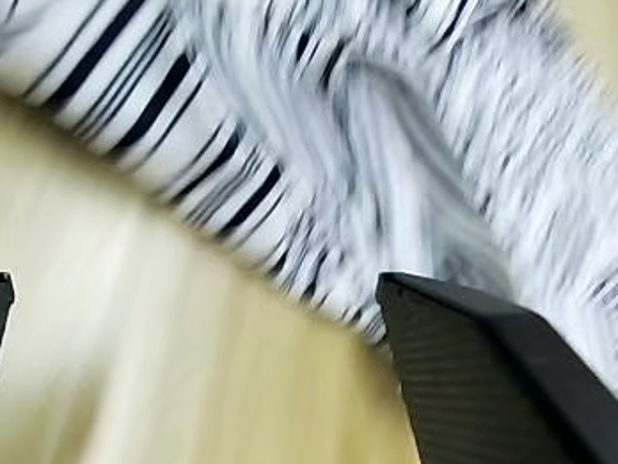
How far is the spot at pixel column 491, row 50 from where the picture was taken?
[a] 307 millimetres [b] 183 millimetres
Answer: [a]
I want to know how far the spot at pixel column 238, row 335 is from the camera.
[a] 152 millimetres [b] 81 millimetres
Answer: [a]
How far is the spot at pixel column 546, row 296 away from the spot at pixel column 286, row 72?
[a] 53 millimetres [b] 96 millimetres [c] 175 millimetres
Answer: [c]
Is the spot at pixel column 27, row 198 further away from the camera than the spot at pixel column 583, row 184?
[a] No [b] Yes
Answer: [a]
If you measured straight from the spot at pixel column 384, row 224 to the spot at pixel column 491, row 50 with a ruler, what would you get?
[a] 150 millimetres [b] 70 millimetres
Answer: [a]
Camera distance of the spot at pixel column 546, row 296?
[a] 576 millimetres [b] 284 millimetres [c] 2377 millimetres [d] 1170 millimetres
Answer: [b]
Estimate the camera's range to the spot at pixel column 384, row 224.
[a] 112 millimetres [b] 206 millimetres
Answer: [b]
